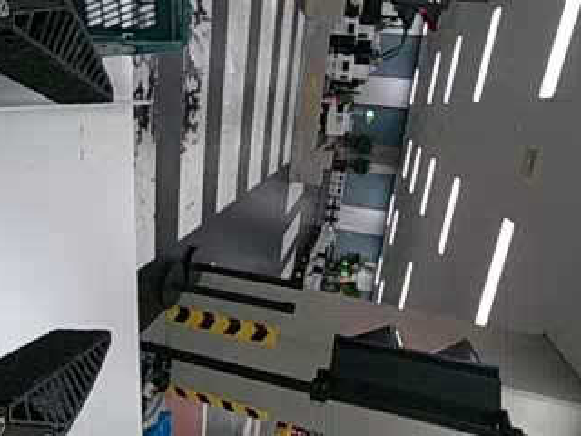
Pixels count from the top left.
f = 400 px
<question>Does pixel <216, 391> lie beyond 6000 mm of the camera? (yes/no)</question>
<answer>No</answer>
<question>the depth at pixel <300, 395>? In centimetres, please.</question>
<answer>267.1 cm</answer>
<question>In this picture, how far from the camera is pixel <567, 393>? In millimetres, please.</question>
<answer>2418 mm</answer>
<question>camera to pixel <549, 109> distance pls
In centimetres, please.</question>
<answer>364.1 cm</answer>
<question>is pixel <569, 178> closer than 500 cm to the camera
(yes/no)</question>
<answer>Yes</answer>
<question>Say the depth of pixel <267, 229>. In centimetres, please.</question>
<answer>569.3 cm</answer>
